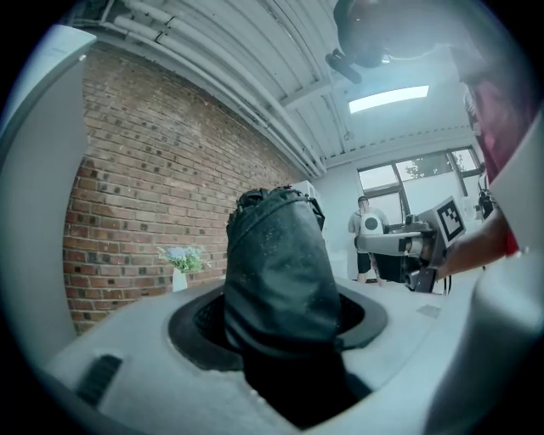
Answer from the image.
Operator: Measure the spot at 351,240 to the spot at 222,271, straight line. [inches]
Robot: Around 101.1 inches.
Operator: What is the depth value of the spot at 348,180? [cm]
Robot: Around 266.8 centimetres.
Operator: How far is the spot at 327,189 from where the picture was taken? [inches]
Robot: Around 113.2 inches.
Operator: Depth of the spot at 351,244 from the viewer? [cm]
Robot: Around 245.4 centimetres.
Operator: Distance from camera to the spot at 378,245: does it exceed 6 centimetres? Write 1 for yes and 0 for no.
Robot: 1
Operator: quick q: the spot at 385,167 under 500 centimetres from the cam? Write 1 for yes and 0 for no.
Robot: 1
